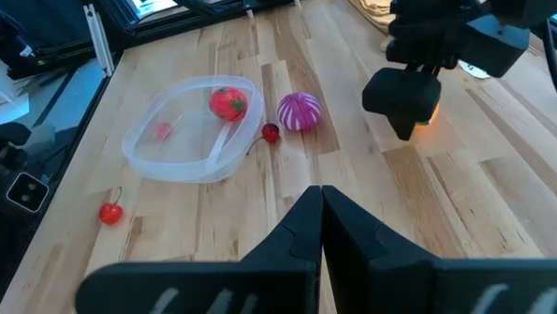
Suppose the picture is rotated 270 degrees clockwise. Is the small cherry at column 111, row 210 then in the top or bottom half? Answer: bottom
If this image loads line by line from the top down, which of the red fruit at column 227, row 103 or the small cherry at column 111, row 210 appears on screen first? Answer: the red fruit
